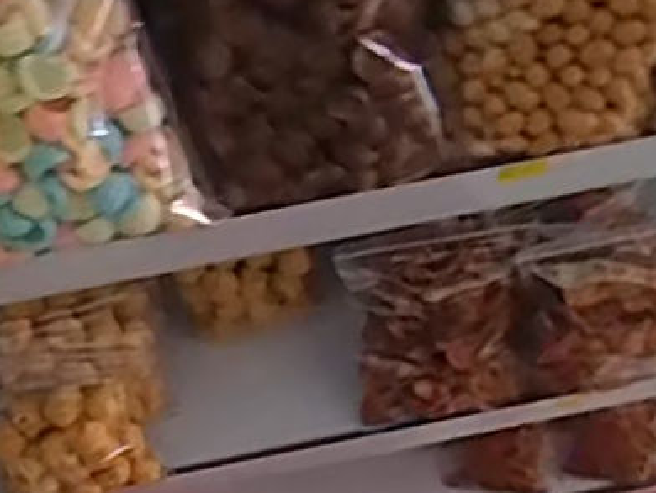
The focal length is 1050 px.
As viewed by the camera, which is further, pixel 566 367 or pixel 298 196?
pixel 566 367

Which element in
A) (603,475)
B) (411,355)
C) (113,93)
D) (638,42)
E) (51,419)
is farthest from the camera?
(603,475)

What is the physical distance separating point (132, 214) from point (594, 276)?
0.332 m

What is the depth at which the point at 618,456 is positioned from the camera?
95.9cm

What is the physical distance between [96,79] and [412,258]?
1.071ft

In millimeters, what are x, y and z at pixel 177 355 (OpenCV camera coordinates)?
(-100, 72, 691)

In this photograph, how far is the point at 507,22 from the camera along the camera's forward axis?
0.377 m

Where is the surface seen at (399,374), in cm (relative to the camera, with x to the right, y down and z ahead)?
(4.3, 7.8, 64.6)

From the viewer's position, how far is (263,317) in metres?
0.681

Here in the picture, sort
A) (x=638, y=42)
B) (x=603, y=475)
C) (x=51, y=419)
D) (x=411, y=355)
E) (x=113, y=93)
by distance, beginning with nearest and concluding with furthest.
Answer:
(x=113, y=93) → (x=638, y=42) → (x=51, y=419) → (x=411, y=355) → (x=603, y=475)

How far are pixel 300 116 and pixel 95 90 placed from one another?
7.5 centimetres

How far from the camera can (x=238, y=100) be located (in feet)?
1.182

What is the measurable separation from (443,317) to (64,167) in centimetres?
34.7

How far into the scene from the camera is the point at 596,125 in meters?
0.398

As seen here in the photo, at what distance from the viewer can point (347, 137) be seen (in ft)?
1.230

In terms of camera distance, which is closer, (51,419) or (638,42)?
(638,42)

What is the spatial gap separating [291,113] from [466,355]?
32.3cm

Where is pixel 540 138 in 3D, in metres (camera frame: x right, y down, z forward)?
(0.079, -0.041, 0.401)

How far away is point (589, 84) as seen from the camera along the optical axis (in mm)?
388

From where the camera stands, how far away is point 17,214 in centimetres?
34.6

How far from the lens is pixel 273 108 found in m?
0.364

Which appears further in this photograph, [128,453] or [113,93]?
[128,453]
